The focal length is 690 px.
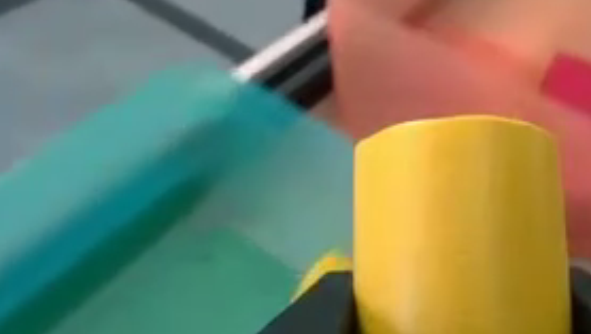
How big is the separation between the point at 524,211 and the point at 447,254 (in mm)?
12

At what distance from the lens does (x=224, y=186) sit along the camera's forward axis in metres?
0.267

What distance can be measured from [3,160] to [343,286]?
4.675 ft

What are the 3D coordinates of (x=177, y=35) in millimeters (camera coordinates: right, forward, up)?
(-278, 1735, 318)

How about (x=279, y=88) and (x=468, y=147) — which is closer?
(x=468, y=147)

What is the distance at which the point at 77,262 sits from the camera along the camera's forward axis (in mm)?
233

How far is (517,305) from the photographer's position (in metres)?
0.081

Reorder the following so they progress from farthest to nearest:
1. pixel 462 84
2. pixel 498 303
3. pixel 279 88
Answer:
pixel 279 88 → pixel 462 84 → pixel 498 303

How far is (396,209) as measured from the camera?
0.088 meters

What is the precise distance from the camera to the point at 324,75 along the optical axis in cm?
31.4

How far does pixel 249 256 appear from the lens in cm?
25.8

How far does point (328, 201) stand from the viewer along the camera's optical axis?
9.56 inches

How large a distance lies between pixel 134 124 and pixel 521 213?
161 millimetres

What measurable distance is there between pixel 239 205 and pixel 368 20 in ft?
0.282

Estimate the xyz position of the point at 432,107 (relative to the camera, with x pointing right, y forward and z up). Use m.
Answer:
(0.054, 0.268, 0.023)

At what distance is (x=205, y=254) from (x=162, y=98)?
61 mm

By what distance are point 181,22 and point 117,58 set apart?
0.202 metres

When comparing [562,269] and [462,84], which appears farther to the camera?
[462,84]

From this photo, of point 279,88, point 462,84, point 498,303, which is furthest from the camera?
point 279,88

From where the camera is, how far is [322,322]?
8.5 cm

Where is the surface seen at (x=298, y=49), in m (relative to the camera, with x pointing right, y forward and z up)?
(0.002, 0.322, 0.054)

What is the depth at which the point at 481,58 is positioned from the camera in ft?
1.159
